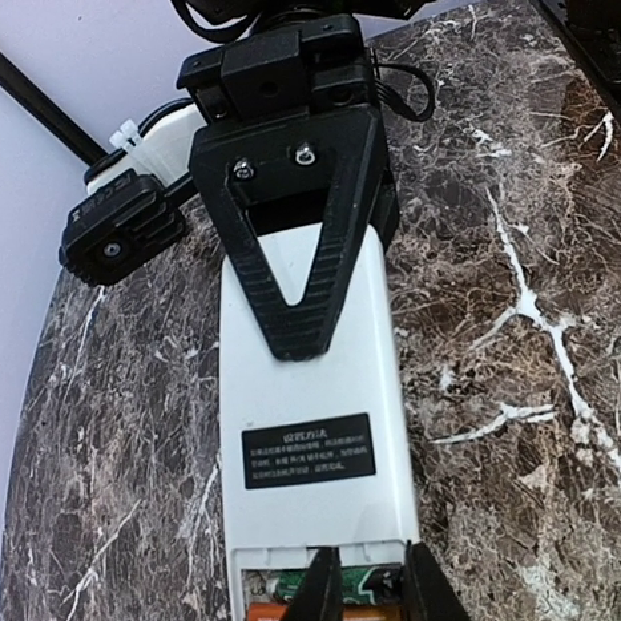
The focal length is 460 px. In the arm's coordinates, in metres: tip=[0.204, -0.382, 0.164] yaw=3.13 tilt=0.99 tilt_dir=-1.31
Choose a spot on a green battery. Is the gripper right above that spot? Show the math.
Green battery: at (366, 585)
Where the gripper would land: (394, 561)
Gap right in the image ≈ -0.007 m
Gap up in the image ≈ -0.006 m
Image right, in the arm's axes = (cos(yaw), sin(yaw)) = (cos(3.13), sin(3.13)) = (-1.000, 0.012)
Image up, in the arm's axes = (-sin(yaw), cos(yaw)) = (-0.012, -1.000)
Move = gap right × image right + gap up × image up = -0.007 × (-1.000, 0.012) + (-0.006) × (-0.012, -1.000) = (0.007, 0.006) m
Goal = tip + move = (0.204, -0.382) + (0.007, 0.006) = (0.211, -0.376) m
Length of the move = √(0.007² + 0.006²) = 0.009 m
Lined up (within 0.02 m)? 0.009 < 0.02, so yes
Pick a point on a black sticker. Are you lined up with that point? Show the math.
Black sticker: at (330, 448)
Where the gripper would land: (394, 561)
Gap right in the image ≈ -0.014 m
Gap up in the image ≈ 0.030 m
Image right, in the arm's axes = (cos(yaw), sin(yaw)) = (cos(3.13), sin(3.13)) = (-1.000, 0.012)
Image up, in the arm's axes = (-sin(yaw), cos(yaw)) = (-0.012, -1.000)
Move = gap right × image right + gap up × image up = -0.014 × (-1.000, 0.012) + 0.030 × (-0.012, -1.000) = (0.014, -0.030) m
Goal = tip + move = (0.204, -0.382) + (0.014, -0.030) = (0.218, -0.412) m
Length of the move = √(0.014² + (-0.030)²) = 0.033 m
Lined up (within 0.02 m)? 0.033 ≥ 0.02, so no
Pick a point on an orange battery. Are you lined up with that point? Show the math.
Orange battery: at (363, 619)
Where the gripper would land: (394, 561)
Gap right in the image ≈ -0.008 m
Gap up in the image ≈ -0.015 m
Image right, in the arm's axes = (cos(yaw), sin(yaw)) = (cos(3.13), sin(3.13)) = (-1.000, 0.012)
Image up, in the arm's axes = (-sin(yaw), cos(yaw)) = (-0.012, -1.000)
Move = gap right × image right + gap up × image up = -0.008 × (-1.000, 0.012) + (-0.015) × (-0.012, -1.000) = (0.008, 0.015) m
Goal = tip + move = (0.204, -0.382) + (0.008, 0.015) = (0.212, -0.367) m
Length of the move = √(0.008² + 0.015²) = 0.017 m
Lined up (within 0.02 m)? 0.017 < 0.02, so yes
